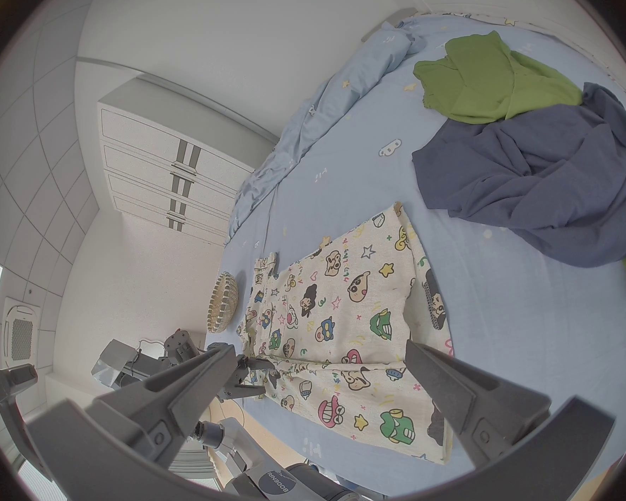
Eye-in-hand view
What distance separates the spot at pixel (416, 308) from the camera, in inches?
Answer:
7.8 in.
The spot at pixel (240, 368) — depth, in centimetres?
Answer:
31.5 cm.
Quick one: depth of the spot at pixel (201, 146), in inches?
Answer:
46.2 in.
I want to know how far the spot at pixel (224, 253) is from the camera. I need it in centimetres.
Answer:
141.2 cm.
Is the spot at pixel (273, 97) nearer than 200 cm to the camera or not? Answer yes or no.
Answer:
Yes.
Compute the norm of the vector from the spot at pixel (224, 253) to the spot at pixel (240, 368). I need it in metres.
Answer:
1.259 m.
